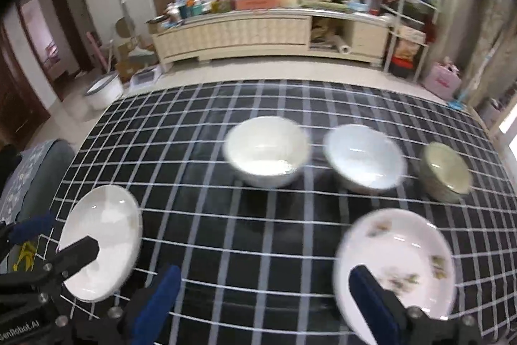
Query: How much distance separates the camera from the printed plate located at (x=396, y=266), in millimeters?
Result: 241 millimeters.
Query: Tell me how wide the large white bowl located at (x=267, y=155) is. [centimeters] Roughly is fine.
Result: 11 centimeters.
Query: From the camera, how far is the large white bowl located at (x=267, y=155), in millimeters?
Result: 331 millimeters.
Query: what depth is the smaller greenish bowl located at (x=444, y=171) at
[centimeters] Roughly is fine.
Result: 29 centimeters.
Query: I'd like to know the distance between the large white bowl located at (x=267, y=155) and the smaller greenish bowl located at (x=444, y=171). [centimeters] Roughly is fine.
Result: 32 centimeters.
